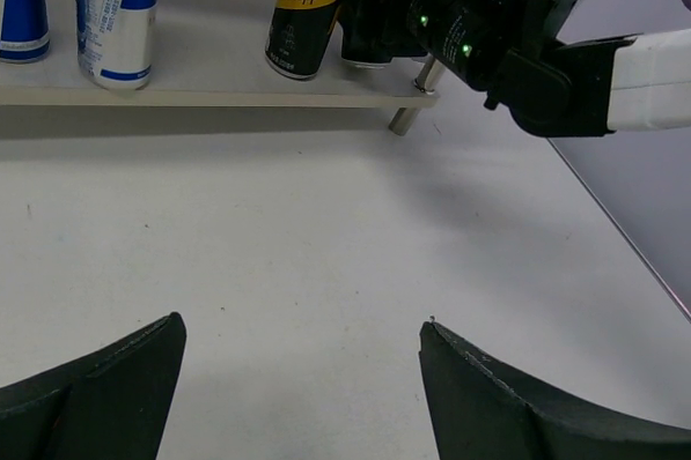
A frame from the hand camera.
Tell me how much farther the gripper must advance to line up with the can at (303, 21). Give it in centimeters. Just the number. 34.3
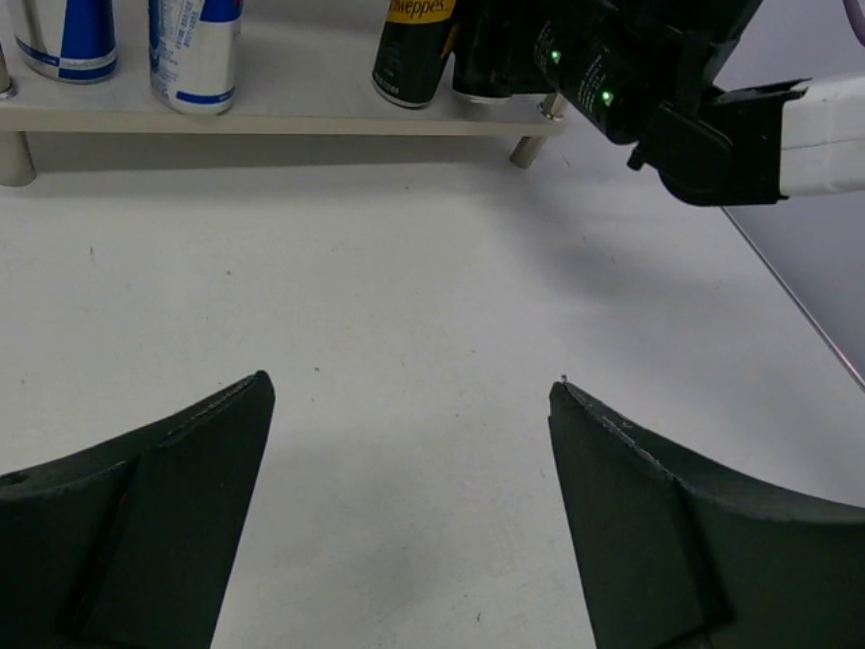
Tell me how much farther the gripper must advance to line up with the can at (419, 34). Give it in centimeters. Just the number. 34.1
